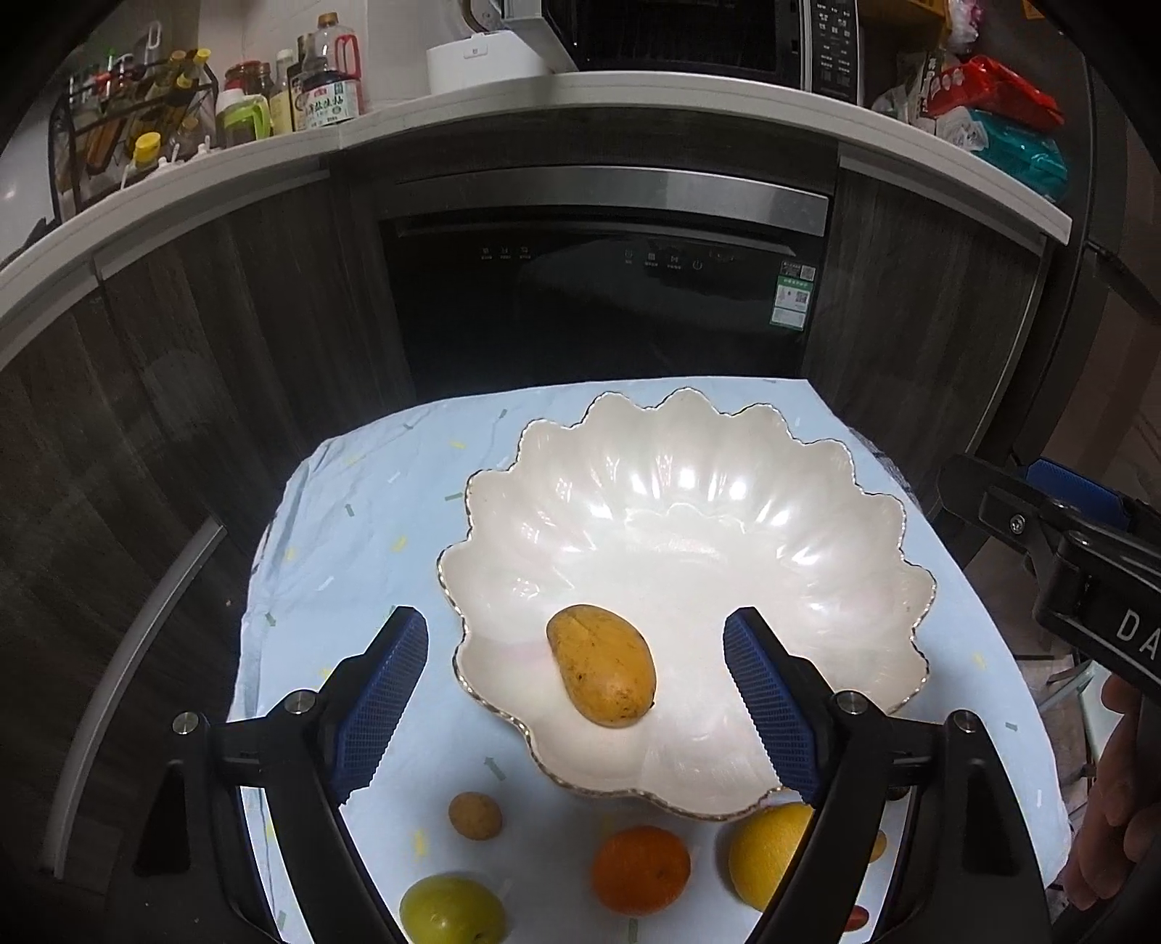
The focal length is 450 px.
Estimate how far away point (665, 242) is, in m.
0.45
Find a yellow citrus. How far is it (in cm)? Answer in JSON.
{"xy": [773, 854], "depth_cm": 12.8}
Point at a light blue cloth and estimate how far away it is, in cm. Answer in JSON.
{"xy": [362, 545], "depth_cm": 30.9}
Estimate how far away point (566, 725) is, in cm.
20.0
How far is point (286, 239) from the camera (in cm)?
40.8
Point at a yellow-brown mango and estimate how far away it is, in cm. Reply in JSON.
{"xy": [601, 665], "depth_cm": 20.6}
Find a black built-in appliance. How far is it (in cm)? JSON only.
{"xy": [601, 311], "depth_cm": 54.0}
